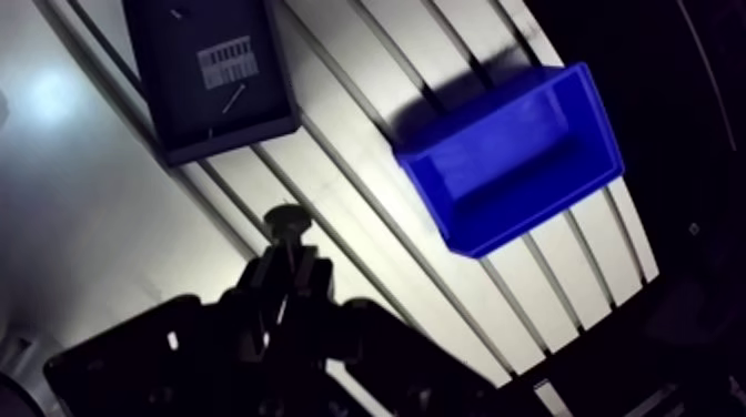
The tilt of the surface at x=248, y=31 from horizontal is 1°.
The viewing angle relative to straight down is 19°.
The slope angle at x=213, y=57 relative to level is 0°.
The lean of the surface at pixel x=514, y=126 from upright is 89°.
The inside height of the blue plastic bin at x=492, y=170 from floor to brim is 7.0 centimetres.
